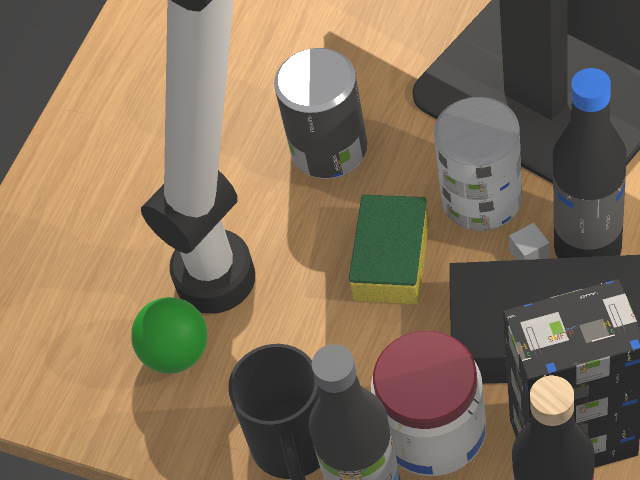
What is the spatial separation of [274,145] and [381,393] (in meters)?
0.359

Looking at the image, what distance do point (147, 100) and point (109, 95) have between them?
41mm

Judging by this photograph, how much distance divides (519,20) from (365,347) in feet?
1.048

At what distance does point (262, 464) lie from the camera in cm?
131.2

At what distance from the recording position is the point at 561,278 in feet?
4.386

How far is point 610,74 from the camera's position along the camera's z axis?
1496mm

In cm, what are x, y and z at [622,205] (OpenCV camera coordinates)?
(25.6, -2.9, 133.0)

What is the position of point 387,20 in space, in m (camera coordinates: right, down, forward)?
(0.068, -0.221, 1.583)

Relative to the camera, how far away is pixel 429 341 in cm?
126.0

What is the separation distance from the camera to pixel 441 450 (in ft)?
4.128

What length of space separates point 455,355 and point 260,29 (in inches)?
19.42

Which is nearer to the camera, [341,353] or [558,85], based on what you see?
[341,353]

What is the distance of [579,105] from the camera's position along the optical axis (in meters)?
1.220

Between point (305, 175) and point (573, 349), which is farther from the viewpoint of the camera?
point (305, 175)

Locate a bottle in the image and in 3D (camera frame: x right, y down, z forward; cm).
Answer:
(349, 422), at (2.2, 13.3, 114.8)

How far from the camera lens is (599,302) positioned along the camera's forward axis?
3.815ft

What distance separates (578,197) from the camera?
129.5 centimetres

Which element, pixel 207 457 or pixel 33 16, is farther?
pixel 33 16
